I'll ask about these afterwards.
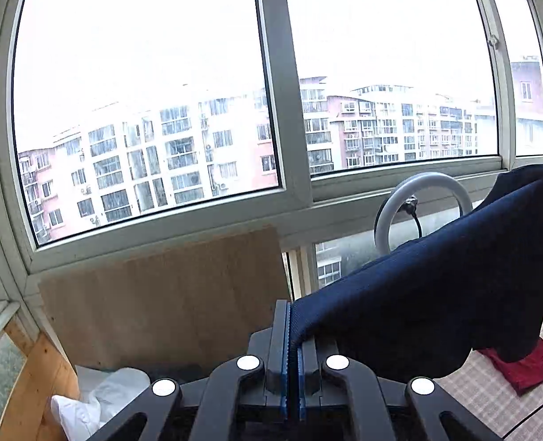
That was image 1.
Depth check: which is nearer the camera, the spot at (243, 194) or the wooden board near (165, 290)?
The wooden board near (165, 290).
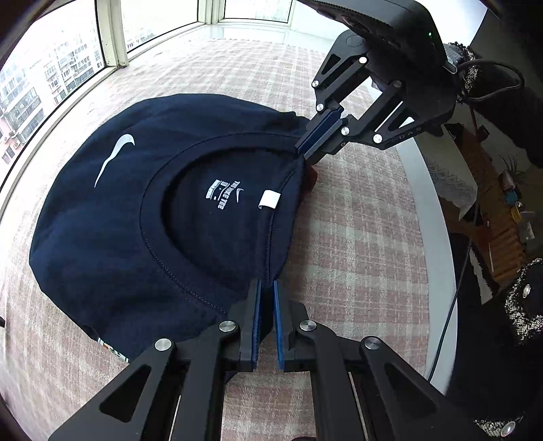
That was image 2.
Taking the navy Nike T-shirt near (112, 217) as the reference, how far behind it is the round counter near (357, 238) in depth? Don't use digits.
Six centimetres.
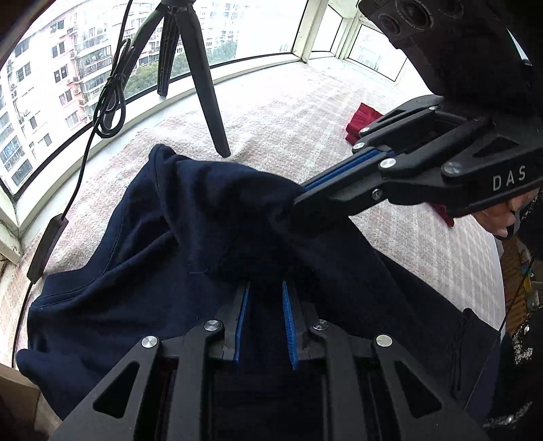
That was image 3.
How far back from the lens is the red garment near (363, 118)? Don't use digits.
Twenty-six centimetres.
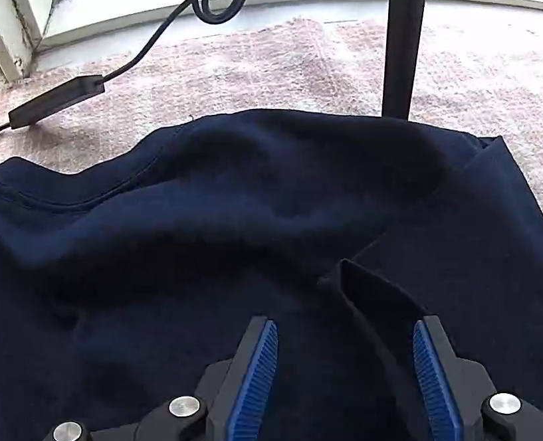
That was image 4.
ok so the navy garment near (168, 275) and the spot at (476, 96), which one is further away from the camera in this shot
The spot at (476, 96).
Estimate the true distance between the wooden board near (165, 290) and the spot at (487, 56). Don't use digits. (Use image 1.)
One hundred twenty-nine centimetres.
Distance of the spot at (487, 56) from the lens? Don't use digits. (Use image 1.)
Sixty-five centimetres.
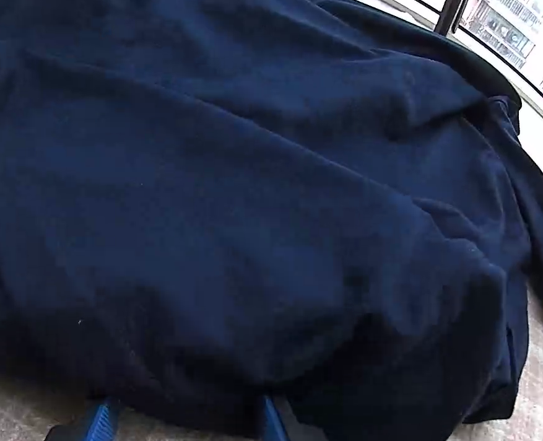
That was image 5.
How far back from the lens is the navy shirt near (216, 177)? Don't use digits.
Fourteen centimetres.
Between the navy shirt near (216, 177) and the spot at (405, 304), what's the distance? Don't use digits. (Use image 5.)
Eight centimetres.
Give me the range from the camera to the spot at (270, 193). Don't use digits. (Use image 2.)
Sixteen centimetres.
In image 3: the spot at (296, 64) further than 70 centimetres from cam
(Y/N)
N.
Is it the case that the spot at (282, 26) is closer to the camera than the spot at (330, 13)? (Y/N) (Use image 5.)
Y.
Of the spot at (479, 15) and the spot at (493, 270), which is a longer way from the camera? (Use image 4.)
The spot at (479, 15).
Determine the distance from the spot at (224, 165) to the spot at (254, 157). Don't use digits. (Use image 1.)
Seven centimetres.
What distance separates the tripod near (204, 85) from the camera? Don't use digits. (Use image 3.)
Fourteen centimetres.
